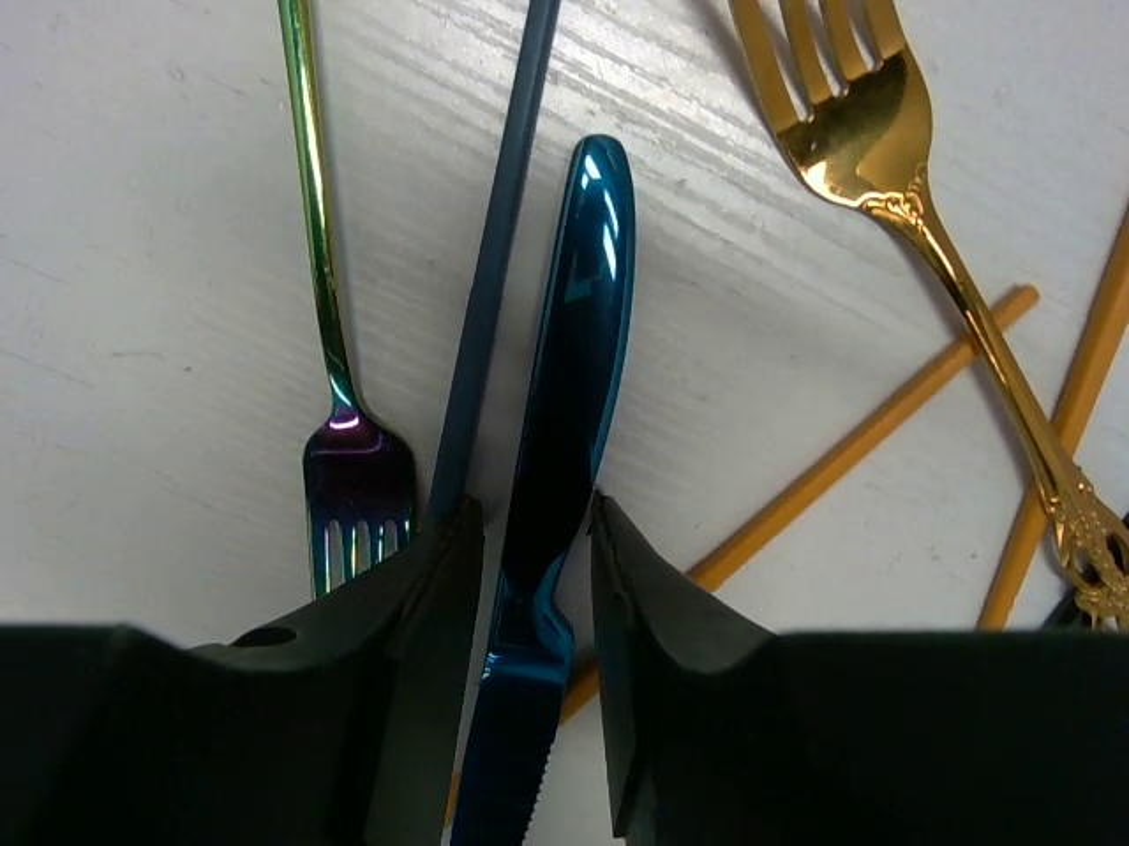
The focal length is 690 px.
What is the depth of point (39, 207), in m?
0.127
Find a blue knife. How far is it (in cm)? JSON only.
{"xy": [583, 344], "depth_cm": 13.2}
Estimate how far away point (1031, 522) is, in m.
0.151
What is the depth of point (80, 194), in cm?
12.7
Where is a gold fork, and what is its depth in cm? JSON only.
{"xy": [859, 145], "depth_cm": 12.5}
